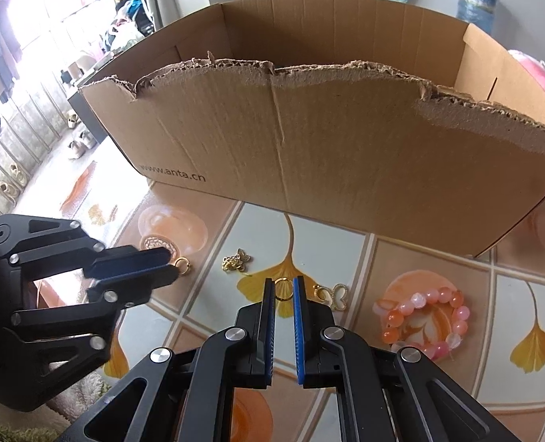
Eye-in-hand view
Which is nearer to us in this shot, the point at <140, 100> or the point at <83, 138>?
The point at <140, 100>.
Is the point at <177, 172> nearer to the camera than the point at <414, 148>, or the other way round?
The point at <414, 148>.
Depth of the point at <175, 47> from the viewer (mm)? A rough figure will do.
186 millimetres.
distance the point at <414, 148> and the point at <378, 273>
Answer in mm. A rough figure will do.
81 millimetres.
